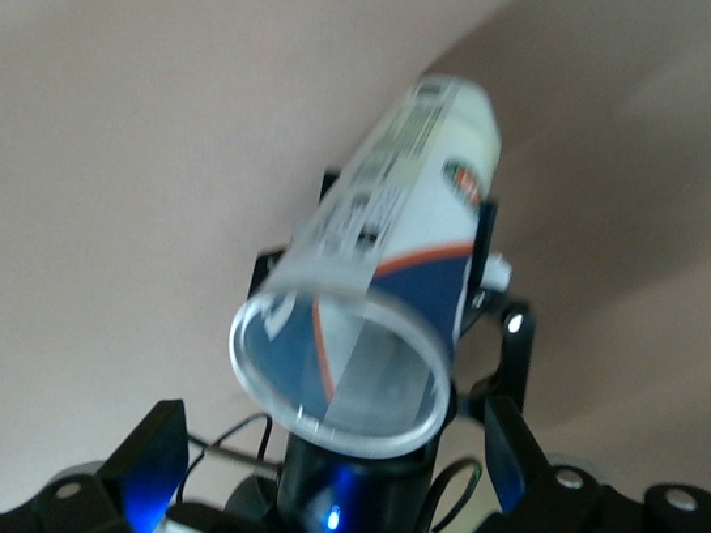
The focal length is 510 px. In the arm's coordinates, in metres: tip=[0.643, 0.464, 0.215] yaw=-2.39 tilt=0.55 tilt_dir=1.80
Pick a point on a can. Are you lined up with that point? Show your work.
Can: at (345, 337)
Where the gripper would land: (353, 364)
Offset right in the picture ≈ -0.004 m
Offset up in the picture ≈ 0.008 m
Picture right, in the arm's axes = (cos(yaw), sin(yaw)) = (cos(-2.39), sin(-2.39)) = (-0.731, -0.683)
Picture up, in the arm's axes = (-sin(yaw), cos(yaw)) = (0.683, -0.731)
Move = offset right × picture right + offset up × picture up = -0.004 × (-0.731, -0.683) + 0.008 × (0.683, -0.731) = (0.008, -0.003) m
Target = tip + move = (0.643, 0.464) + (0.008, -0.003) = (0.651, 0.461) m
Length of the move = √(0.008² + (-0.003)²) = 0.009 m
Lined up (within 0.02 m)? 0.009 < 0.02, so yes
